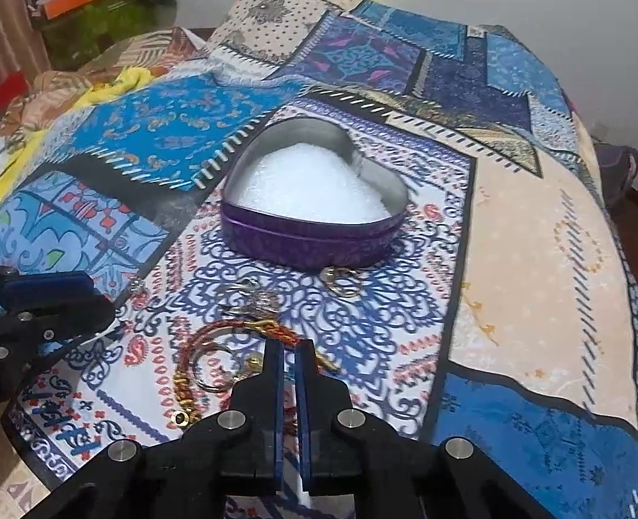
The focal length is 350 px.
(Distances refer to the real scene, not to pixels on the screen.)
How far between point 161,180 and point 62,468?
196 millimetres

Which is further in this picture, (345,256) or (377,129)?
(377,129)

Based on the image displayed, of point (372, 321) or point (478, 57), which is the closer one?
point (372, 321)

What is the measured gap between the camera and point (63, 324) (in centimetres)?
11.8

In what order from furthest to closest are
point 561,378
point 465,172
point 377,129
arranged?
point 377,129
point 465,172
point 561,378

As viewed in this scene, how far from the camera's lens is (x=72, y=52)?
3.688ft

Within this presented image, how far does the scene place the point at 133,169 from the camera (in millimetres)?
231

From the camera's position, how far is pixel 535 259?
0.210 metres

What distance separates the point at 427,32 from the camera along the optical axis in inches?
24.70

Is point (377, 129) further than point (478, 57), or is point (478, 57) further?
point (478, 57)

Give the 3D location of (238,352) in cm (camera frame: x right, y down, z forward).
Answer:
(-3.5, 4.1, 14.7)

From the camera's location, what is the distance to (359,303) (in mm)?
170

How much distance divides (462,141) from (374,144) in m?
0.089

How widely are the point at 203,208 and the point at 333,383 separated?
158mm

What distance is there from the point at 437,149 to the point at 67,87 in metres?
0.989

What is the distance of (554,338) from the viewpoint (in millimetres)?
170

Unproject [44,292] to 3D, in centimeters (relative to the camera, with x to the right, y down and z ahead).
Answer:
(-12.5, 1.5, 12.2)

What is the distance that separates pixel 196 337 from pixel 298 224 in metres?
0.070

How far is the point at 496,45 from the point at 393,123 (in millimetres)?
537

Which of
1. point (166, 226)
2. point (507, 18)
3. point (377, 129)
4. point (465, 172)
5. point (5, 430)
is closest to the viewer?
point (5, 430)

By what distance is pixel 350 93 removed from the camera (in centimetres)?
30.7

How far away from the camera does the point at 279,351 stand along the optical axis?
111 mm

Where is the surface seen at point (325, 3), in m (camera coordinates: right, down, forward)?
(0.028, -0.521, 0.570)
